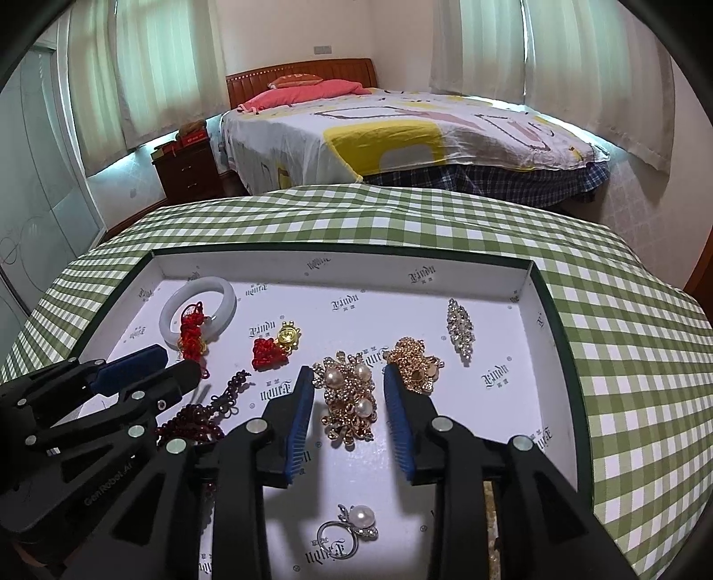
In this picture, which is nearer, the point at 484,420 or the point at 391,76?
the point at 484,420

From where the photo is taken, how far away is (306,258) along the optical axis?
0.187 m

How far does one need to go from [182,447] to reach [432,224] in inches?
9.60

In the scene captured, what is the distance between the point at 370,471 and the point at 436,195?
0.349 metres

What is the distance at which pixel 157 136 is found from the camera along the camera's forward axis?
142.2 cm

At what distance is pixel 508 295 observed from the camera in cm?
16.6

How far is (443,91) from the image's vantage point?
136.8cm

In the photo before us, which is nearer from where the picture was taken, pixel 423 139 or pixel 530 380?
pixel 530 380

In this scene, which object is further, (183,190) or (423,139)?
(183,190)

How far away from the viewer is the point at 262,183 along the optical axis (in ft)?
2.586

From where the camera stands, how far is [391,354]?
148mm

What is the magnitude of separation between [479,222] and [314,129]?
293 millimetres

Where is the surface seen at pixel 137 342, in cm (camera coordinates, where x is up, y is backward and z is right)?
(-2.9, -17.6, -17.4)

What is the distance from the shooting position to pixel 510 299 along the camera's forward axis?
6.60 inches

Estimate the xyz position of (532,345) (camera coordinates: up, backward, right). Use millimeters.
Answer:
(-24, -140, 115)

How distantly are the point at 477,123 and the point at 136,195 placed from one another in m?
2.479

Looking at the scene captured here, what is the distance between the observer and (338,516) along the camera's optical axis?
95 millimetres

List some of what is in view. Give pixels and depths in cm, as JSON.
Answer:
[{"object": "pearl brooch", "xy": [350, 396], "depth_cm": 13.2}, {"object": "white-lined tray", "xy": [526, 285], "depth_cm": 15.4}]
